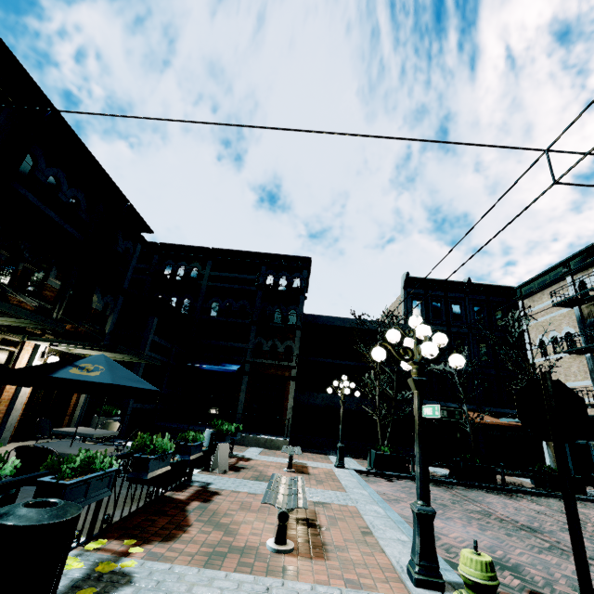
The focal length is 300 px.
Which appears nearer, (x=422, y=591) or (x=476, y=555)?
(x=476, y=555)

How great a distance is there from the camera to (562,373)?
56.1 feet

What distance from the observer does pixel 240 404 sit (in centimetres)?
1817

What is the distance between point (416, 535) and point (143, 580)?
11.2ft

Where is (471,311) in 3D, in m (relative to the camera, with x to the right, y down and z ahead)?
(14.28, 1.17, 24.25)

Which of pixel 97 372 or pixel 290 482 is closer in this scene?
pixel 97 372

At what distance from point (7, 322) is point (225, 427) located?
6.52 metres

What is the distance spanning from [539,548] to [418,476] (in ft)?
14.5

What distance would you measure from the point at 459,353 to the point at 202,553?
23.5 meters

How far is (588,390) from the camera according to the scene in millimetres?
14039

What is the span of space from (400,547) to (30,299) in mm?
11742

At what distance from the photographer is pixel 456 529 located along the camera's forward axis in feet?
21.8

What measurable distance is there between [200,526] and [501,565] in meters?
5.15

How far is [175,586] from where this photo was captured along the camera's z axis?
127 inches

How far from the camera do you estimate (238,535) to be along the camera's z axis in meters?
4.76

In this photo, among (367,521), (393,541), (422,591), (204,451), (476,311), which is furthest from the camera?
(476,311)

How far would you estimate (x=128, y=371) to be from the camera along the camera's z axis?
19.9 feet

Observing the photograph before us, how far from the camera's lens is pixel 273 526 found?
5.25 metres

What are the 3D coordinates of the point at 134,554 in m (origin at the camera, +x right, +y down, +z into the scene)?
(-2.09, 3.30, 3.81)

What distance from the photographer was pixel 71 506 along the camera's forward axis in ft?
8.55

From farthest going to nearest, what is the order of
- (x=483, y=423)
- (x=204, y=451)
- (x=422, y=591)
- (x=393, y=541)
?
(x=483, y=423)
(x=204, y=451)
(x=393, y=541)
(x=422, y=591)

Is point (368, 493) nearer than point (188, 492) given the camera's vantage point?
No

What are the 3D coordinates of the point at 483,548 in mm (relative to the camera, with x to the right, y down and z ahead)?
(3600, 4857, 5746)
